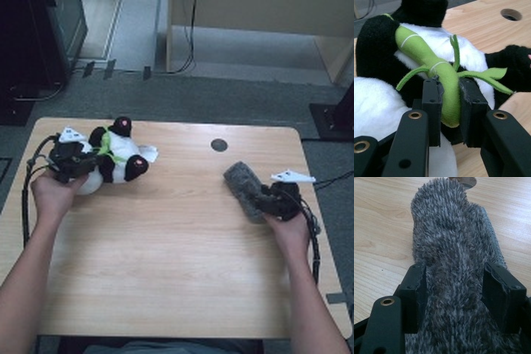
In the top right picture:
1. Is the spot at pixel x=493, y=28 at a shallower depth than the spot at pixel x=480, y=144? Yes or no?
no
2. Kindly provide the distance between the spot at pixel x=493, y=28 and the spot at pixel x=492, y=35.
about 26mm
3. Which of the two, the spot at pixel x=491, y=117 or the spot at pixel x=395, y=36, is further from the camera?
the spot at pixel x=395, y=36
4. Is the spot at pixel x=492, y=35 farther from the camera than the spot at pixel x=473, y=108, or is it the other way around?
the spot at pixel x=492, y=35
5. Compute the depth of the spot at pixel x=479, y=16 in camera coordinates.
about 357mm
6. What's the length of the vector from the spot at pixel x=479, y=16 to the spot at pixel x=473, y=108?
about 332mm
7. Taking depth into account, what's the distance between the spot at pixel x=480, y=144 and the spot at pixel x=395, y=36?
about 107mm
